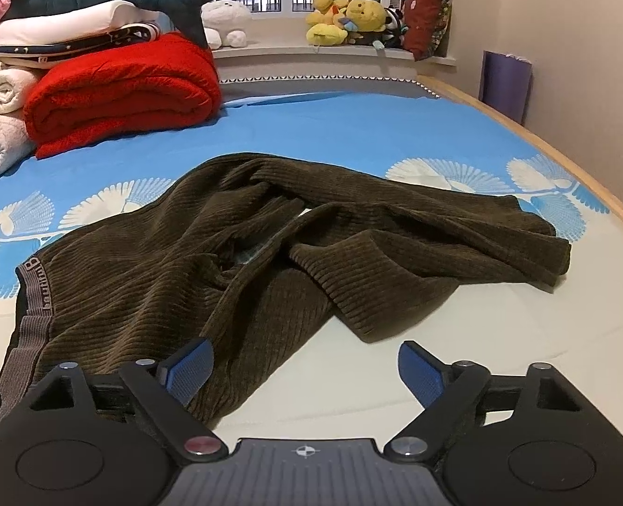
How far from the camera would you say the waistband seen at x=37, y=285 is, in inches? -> 13.4 inches.
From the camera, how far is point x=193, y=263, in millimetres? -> 385 millimetres.
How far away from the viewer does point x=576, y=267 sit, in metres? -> 0.442 metres.
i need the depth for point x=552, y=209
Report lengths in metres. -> 0.575 metres.
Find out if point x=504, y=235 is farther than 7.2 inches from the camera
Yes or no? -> Yes.
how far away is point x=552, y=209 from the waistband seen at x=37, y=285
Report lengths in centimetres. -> 86.9 centimetres.
